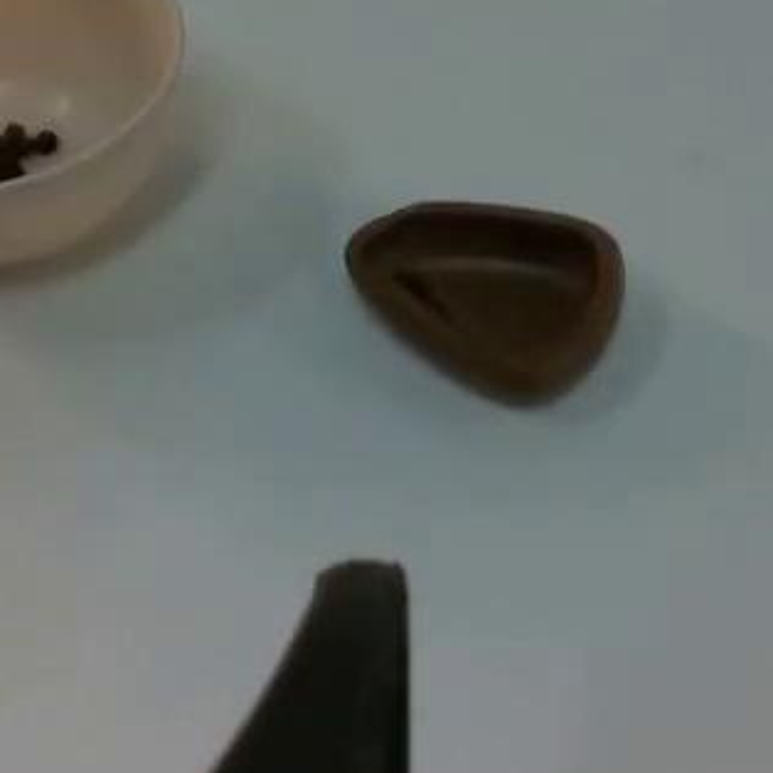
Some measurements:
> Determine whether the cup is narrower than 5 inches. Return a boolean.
true
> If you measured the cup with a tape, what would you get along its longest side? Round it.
4 inches
